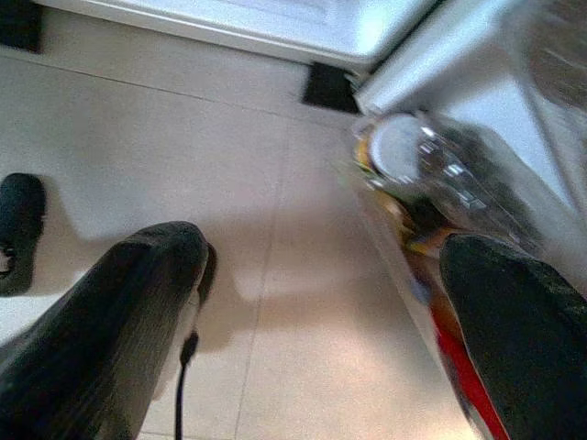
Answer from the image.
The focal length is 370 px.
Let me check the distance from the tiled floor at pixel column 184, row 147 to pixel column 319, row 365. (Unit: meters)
about 0.451 m
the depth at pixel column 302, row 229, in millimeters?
about 662 mm
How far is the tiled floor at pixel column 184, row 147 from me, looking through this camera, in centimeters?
about 62.8 cm
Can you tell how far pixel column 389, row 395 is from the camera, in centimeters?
about 67.3 cm
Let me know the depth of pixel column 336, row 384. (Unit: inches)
about 26.2 in
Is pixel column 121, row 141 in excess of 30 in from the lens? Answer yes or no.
no
